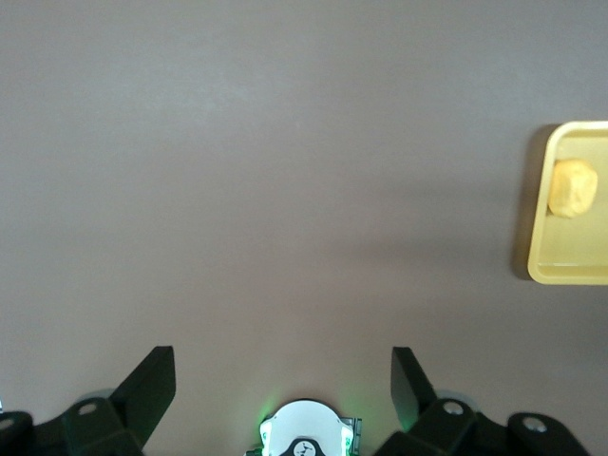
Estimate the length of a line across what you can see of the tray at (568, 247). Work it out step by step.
Physical size ≈ 26.2 cm
Opposite edges: (568, 123), (568, 283)
Size in the image = 283 - 123 = 160 px
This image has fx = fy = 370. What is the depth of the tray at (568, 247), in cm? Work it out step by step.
Distance from the camera = focal length × physical size / size in the image = 370 × 26.2 / 160 = 60.6 cm
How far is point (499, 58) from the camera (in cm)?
55.1
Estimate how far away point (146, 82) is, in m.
0.595
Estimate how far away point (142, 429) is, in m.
0.122
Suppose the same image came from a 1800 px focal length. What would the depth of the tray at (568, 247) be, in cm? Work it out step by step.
Distance from the camera = focal length × physical size / size in the image = 1800 × 26.2 / 160 = 294.8 cm
